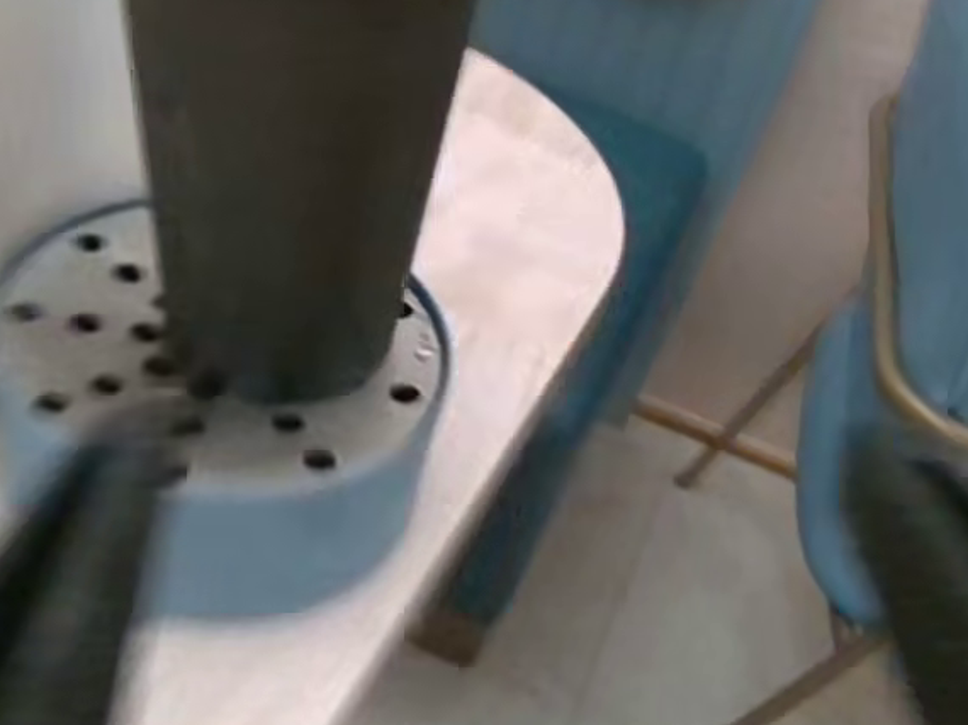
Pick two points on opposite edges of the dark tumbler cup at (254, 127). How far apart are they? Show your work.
True size ≈ 6.4 cm
Edge pixels: (143, 127), (444, 127)
Size in pixels = 444 − 143 = 301 px
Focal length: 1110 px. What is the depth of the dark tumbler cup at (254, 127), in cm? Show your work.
Depth = focal length × true size ÷ size in pixels = 1110 × 6.4 ÷ 301 = 23.6 cm
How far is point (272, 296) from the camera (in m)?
0.259
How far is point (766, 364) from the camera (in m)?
1.410
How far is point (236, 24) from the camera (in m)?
0.206
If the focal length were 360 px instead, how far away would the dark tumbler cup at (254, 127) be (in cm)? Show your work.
Depth = focal length × true size ÷ size in pixels = 360 × 6.4 ÷ 301 = 7.7 cm
